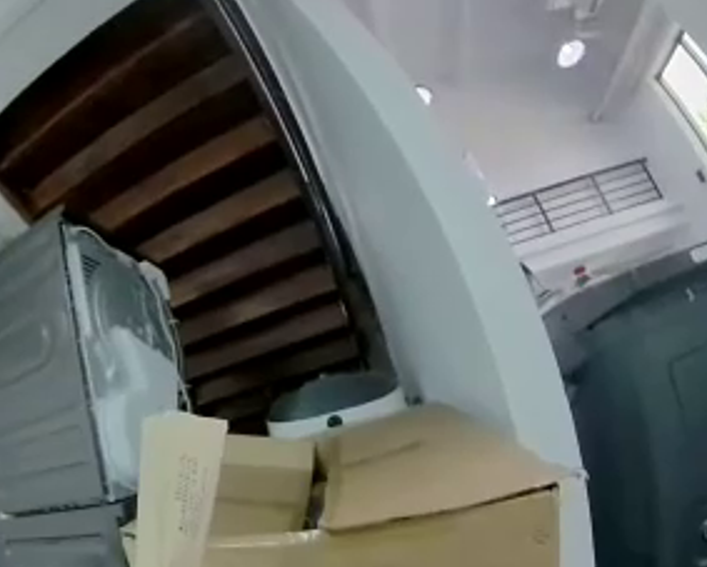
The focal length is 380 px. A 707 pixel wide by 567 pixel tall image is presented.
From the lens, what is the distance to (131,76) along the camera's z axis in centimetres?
129.7

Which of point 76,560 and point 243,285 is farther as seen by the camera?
point 243,285

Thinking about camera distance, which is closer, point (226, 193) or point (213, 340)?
point (226, 193)

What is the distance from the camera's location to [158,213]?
1.648 meters

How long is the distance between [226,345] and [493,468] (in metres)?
2.011

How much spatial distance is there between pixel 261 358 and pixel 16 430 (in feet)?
5.366

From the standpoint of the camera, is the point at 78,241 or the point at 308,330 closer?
the point at 78,241

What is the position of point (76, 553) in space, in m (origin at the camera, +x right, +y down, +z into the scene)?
(-0.588, 0.615, 0.549)

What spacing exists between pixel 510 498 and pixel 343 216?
1940 mm

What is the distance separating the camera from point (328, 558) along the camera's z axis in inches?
12.73

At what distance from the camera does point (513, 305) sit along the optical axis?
640 mm

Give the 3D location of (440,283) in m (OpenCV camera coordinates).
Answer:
(0.172, -0.002, 0.813)

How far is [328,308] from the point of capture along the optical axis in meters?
2.234

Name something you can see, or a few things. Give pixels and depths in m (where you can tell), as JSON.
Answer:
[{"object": "cardboard box", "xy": [453, 550], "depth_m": 0.322}, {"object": "packet", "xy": [176, 475]}]

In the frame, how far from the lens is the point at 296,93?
1.814 meters

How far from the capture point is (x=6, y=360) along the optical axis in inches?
28.03

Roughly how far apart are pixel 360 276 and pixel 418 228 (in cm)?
154.8

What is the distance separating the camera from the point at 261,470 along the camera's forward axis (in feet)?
2.609
